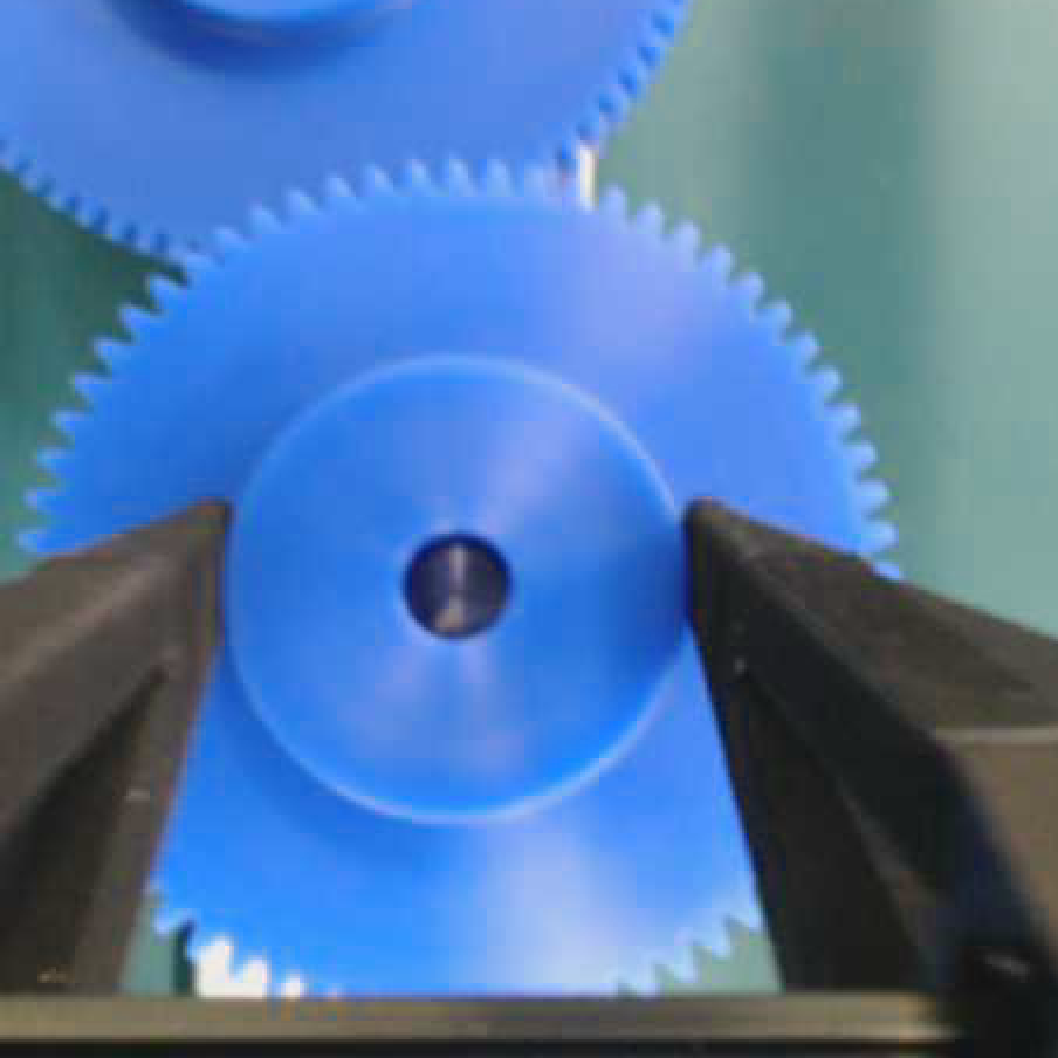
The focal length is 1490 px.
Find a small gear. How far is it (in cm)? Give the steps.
Pixel: (457, 708)
Edge pixels: (344, 184), (619, 980)
Span in pixels = sqrt((619 - 344)**2 + (980 - 184)**2) = 842 px
Physical span ~ 9.4 cm
Depth = focal length * physical span / span in pixels = 1490 * 9.4 / 842 = 16.6 cm
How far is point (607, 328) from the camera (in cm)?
16.5
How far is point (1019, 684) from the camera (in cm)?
9.6
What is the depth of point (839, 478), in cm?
16.7
